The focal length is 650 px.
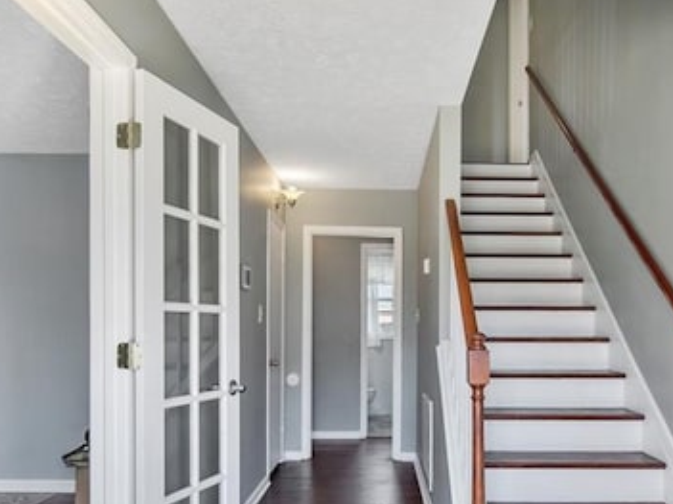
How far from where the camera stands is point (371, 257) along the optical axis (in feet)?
22.0

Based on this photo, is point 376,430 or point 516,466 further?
point 376,430

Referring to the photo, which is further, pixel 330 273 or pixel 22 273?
pixel 330 273

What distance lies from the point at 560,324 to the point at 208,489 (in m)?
2.11

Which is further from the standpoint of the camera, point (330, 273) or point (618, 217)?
point (330, 273)

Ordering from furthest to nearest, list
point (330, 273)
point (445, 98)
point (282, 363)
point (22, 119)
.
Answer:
point (330, 273), point (282, 363), point (22, 119), point (445, 98)

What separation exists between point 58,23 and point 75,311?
3.02 m

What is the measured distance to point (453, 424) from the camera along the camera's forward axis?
274 cm

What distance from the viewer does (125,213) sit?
211cm

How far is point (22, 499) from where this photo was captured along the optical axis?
13.9 feet

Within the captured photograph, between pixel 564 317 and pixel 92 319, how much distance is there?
99.9 inches

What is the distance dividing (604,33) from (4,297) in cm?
414

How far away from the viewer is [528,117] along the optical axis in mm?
5762

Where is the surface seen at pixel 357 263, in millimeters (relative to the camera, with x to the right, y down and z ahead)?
(224, 120, 6485)

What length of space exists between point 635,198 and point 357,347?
12.0ft

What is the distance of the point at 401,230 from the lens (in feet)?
17.9

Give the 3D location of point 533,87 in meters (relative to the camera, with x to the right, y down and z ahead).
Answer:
(1.66, -1.37, 5.37)

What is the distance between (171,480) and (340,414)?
161 inches

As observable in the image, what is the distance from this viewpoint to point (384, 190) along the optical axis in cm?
548

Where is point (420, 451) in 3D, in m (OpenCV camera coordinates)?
(0.60, 1.40, 4.47)

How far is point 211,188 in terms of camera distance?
2.63 m

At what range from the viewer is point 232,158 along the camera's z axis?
9.09ft

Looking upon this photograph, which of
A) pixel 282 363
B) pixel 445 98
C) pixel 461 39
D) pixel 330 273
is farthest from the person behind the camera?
pixel 330 273
